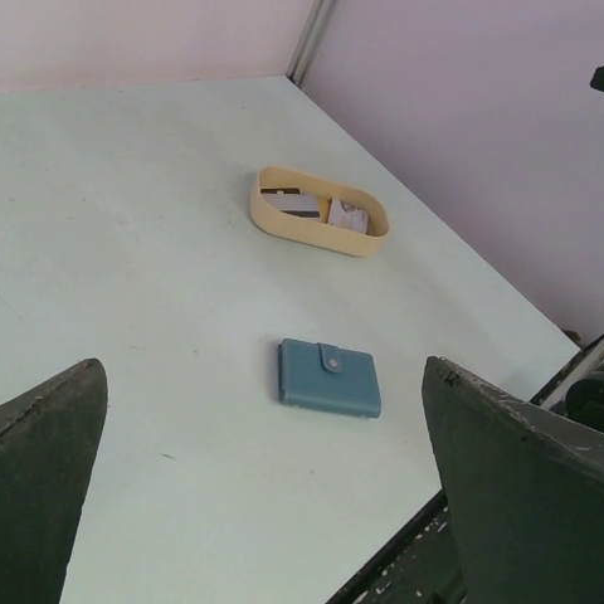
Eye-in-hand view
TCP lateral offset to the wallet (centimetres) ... right by 6
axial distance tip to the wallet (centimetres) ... 21
